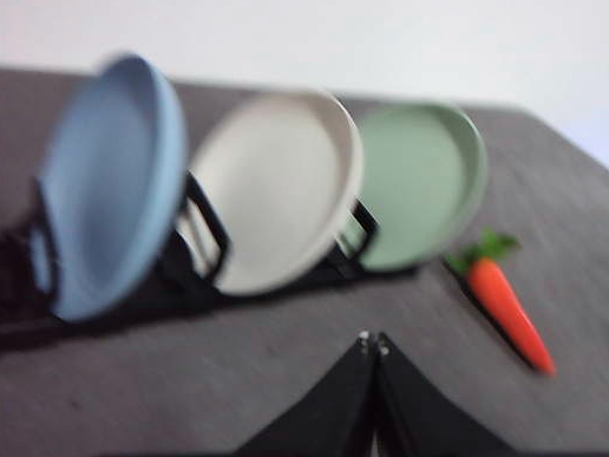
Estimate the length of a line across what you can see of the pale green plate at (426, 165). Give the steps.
True size ≈ 17.3 cm
Opposite edges: (421, 104), (425, 259)
Size in pixels = sqrt((425 - 421)^2 + (259 - 104)^2) = 155 px
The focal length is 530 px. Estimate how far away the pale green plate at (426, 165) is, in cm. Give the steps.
Distance = focal length * true size / size in pixels = 530 * 17.3 / 155 = 59.2 cm
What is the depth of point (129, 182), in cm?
40.3
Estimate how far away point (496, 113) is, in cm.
111.0
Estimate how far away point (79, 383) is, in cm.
38.2
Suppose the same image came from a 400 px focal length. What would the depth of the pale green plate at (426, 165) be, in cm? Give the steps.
Distance = focal length * true size / size in pixels = 400 * 17.3 / 155 = 44.6 cm
